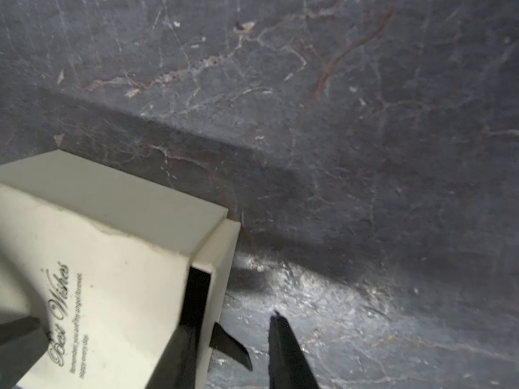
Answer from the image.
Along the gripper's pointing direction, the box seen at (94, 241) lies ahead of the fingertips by 1.5 centimeters.
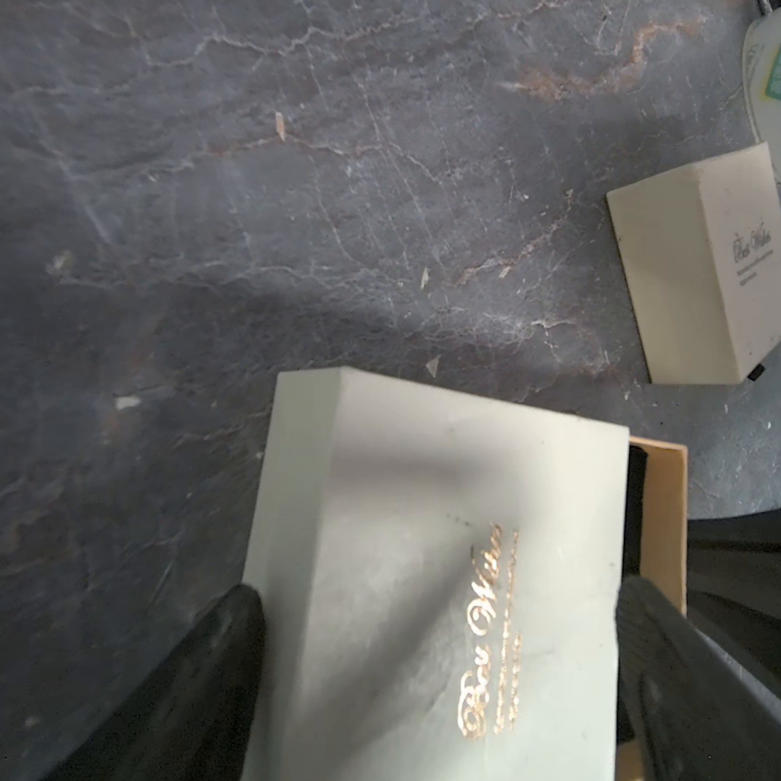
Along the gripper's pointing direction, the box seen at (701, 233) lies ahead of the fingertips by 11.5 centimeters.
